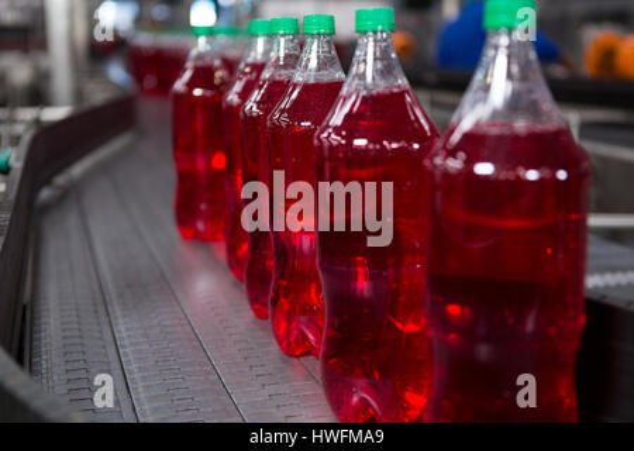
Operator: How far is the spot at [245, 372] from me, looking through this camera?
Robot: Depth: 98.4 cm.
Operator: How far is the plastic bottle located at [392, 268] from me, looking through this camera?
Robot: Depth: 86.1 cm.
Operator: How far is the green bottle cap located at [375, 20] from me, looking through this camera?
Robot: Depth: 82.0 cm.
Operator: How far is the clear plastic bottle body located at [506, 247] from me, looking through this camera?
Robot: Depth: 75.7 cm.
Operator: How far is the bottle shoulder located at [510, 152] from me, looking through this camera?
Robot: Depth: 74.9 cm.
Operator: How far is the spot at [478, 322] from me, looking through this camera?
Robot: Depth: 77.4 cm.
